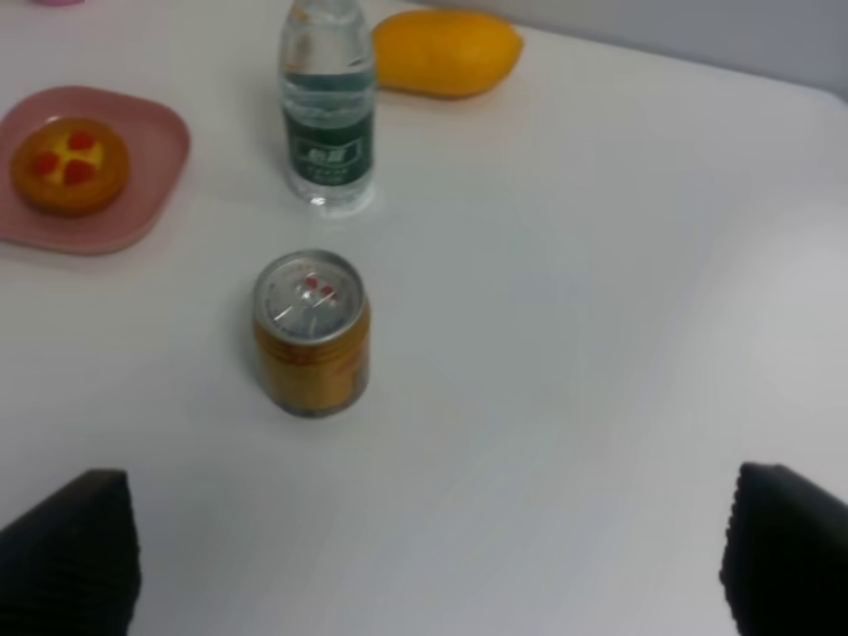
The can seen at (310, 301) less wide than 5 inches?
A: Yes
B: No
A
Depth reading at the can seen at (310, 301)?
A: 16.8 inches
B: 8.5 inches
A
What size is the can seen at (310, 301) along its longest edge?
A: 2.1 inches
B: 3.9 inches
B
